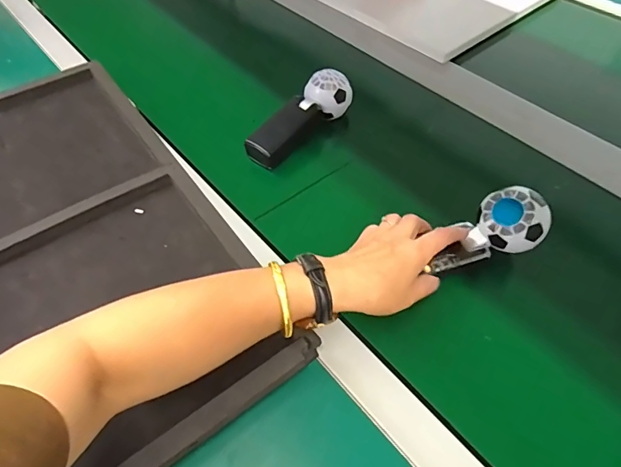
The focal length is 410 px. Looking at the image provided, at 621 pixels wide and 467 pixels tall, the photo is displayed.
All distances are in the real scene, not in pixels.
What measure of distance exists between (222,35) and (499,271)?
86.0 cm

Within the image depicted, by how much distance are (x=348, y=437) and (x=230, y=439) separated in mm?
93

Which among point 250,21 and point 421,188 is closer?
point 421,188

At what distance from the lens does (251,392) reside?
0.329 meters

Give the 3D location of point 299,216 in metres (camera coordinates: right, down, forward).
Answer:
(-0.016, -0.024, 0.606)

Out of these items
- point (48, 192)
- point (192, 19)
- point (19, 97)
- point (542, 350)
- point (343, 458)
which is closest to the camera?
point (343, 458)

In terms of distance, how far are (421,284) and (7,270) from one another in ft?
1.342

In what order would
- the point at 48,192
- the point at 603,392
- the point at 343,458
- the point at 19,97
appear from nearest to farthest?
the point at 343,458 < the point at 603,392 < the point at 48,192 < the point at 19,97

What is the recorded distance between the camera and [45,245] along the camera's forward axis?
0.433m

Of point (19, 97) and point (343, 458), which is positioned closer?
point (343, 458)

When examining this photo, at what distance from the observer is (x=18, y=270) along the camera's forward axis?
41.6cm

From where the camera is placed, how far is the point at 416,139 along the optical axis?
62.1 centimetres

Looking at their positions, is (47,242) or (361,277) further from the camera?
(47,242)

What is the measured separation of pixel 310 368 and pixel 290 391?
0.084 ft

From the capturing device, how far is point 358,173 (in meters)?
0.619

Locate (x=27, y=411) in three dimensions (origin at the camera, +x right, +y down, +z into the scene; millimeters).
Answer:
(-135, 85, 197)

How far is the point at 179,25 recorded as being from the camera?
0.970 m

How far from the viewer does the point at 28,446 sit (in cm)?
18.7

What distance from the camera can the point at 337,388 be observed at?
35.0 centimetres

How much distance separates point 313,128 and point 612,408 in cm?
43.0

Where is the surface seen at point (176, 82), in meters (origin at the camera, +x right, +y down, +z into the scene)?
(-0.332, -0.375, 1.024)

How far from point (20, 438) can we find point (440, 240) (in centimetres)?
32.7

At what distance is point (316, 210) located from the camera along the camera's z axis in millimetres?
612
